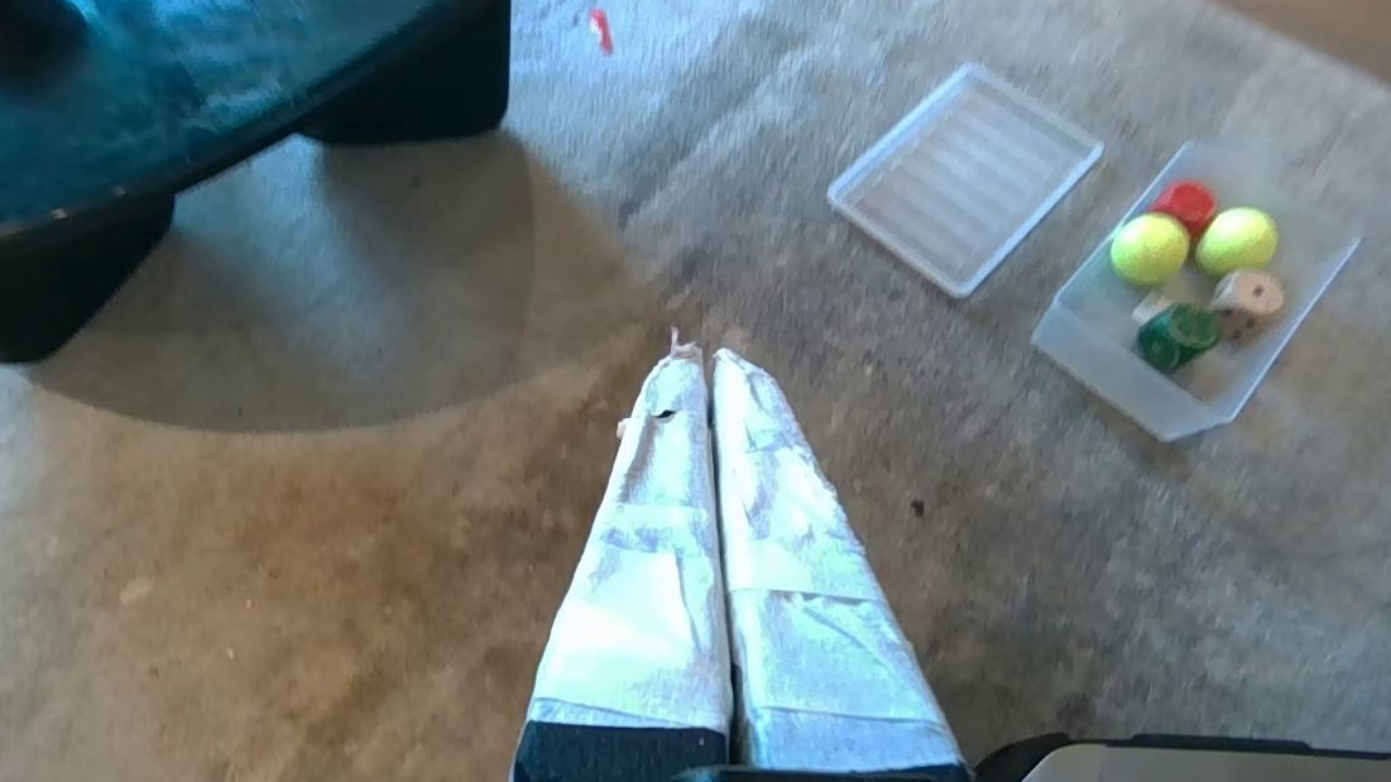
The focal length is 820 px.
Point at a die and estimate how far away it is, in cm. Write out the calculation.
Location: (1247, 302)
Opposite edges: (1232, 272), (1261, 330)
Size in pixels = √((1261 − 1232)² + (330 − 272)²) = 65 px
Real size ≈ 6.2 cm
Depth = focal length × real size ÷ size in pixels = 820 × 6.2 ÷ 65 = 78.2 cm
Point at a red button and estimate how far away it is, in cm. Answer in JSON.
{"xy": [1185, 201], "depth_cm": 82.3}
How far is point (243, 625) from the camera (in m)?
0.720
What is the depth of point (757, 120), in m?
0.930
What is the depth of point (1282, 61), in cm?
96.1
